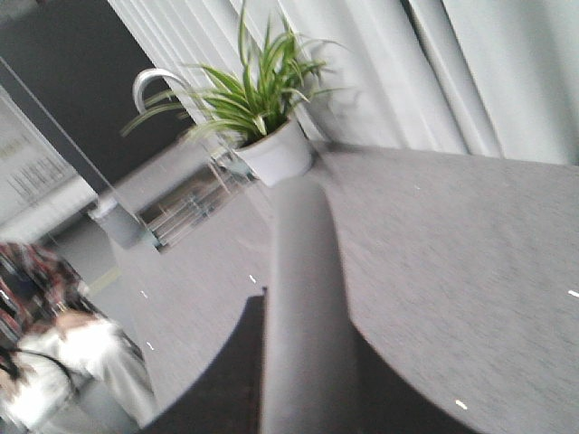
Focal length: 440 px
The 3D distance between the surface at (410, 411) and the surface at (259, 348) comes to 1.2 inches.
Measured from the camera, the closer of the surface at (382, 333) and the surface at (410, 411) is the surface at (410, 411).
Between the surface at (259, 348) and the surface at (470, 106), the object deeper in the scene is the surface at (470, 106).
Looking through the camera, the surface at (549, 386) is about 15.6 inches away.
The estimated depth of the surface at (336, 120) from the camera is 44.3 inches.
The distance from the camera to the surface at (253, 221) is 41.5 inches.
